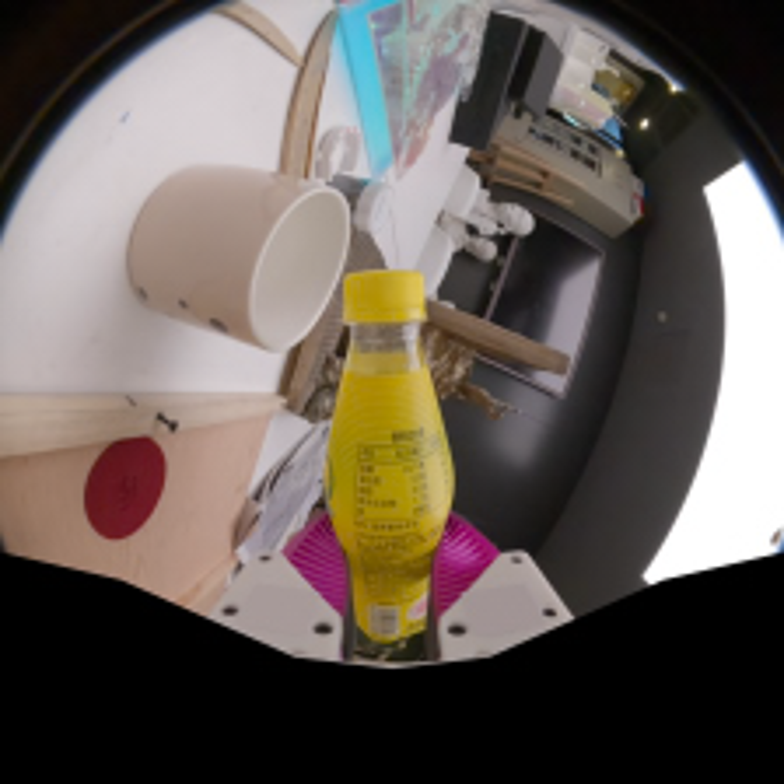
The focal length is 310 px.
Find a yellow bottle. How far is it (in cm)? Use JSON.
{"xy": [390, 477], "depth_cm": 10.0}
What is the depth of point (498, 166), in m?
1.974
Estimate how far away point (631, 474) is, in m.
1.812
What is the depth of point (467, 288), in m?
2.399
